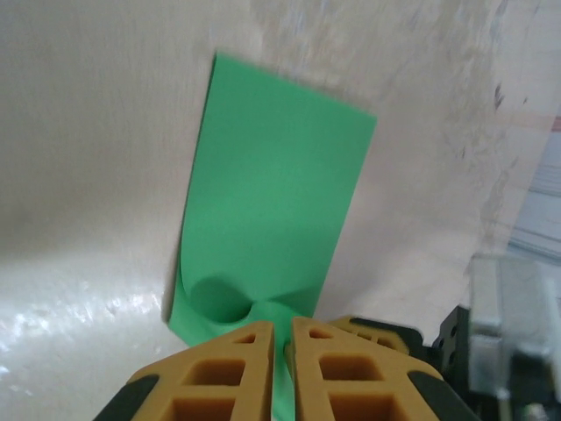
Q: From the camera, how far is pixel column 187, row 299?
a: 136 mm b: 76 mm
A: a
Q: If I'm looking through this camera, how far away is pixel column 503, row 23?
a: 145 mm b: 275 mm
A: b
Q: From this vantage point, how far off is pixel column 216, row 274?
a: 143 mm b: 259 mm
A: a
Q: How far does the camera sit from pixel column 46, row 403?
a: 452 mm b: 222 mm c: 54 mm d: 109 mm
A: d
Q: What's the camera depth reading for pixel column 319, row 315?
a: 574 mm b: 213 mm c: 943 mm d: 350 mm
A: b
